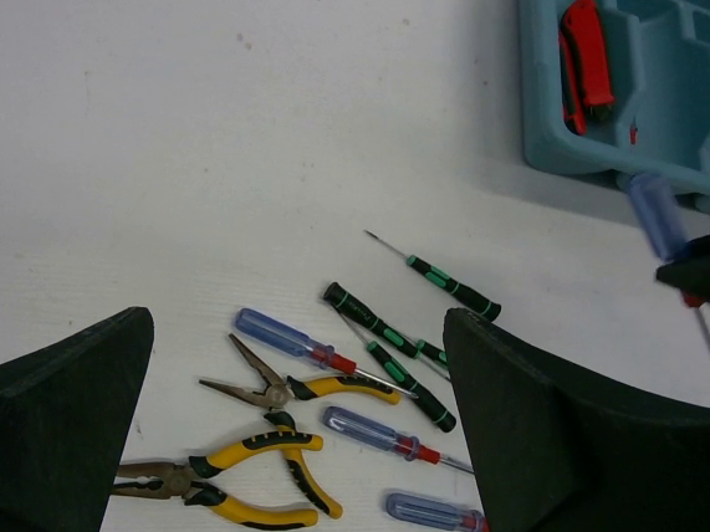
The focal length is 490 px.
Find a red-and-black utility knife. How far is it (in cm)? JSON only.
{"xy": [581, 26], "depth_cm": 52.5}
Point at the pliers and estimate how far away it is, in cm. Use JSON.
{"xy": [172, 480], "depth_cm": 33.0}
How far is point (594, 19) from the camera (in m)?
0.527
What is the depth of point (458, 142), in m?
0.491
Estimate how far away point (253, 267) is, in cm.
39.4
